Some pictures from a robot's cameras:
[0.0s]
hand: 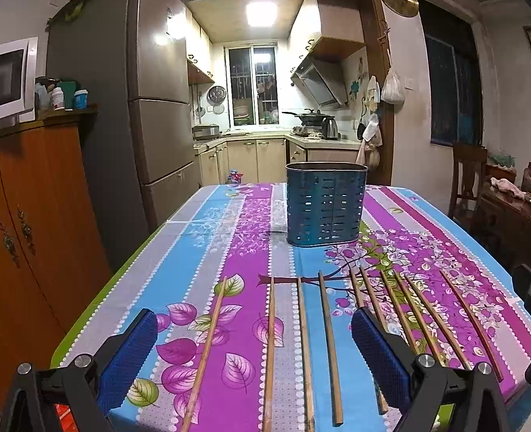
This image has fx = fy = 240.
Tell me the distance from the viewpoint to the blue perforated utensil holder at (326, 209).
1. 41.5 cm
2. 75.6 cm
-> 1. 41.5 cm
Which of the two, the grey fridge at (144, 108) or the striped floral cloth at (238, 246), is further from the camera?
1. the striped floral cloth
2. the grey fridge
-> 2. the grey fridge
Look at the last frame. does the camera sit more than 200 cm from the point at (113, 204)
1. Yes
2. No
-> 2. No
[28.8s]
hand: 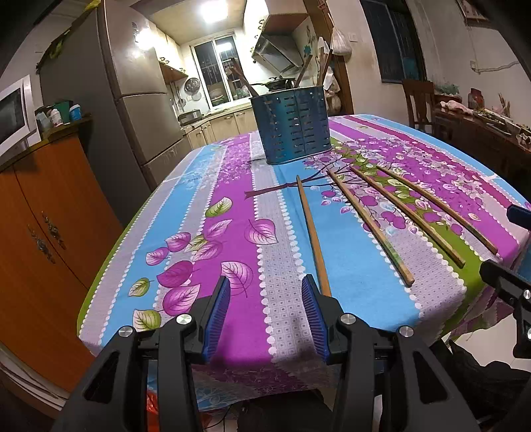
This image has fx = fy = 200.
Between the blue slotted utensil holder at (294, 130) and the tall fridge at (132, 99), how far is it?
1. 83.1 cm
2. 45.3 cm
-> 1. 83.1 cm
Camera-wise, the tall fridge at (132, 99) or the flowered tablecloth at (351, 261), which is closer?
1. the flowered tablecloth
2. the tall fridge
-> 1. the flowered tablecloth
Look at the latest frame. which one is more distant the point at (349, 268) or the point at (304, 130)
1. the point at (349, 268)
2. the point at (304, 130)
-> 2. the point at (304, 130)
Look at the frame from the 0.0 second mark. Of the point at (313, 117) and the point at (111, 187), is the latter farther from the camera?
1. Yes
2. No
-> 2. No
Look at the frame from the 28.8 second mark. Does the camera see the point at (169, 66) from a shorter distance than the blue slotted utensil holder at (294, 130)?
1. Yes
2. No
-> 2. No
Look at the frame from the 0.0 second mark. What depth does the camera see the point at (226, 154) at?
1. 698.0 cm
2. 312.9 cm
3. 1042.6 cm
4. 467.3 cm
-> 2. 312.9 cm
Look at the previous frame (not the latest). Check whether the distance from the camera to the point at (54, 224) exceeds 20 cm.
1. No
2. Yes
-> 2. Yes
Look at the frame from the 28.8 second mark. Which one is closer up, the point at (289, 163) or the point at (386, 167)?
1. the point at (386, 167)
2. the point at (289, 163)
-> 1. the point at (386, 167)
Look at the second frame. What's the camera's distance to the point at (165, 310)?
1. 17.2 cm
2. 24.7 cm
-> 1. 17.2 cm
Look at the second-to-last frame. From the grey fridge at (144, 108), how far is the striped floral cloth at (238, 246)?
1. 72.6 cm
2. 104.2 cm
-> 1. 72.6 cm
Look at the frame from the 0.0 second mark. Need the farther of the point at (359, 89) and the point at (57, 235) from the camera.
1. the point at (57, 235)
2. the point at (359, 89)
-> 2. the point at (359, 89)
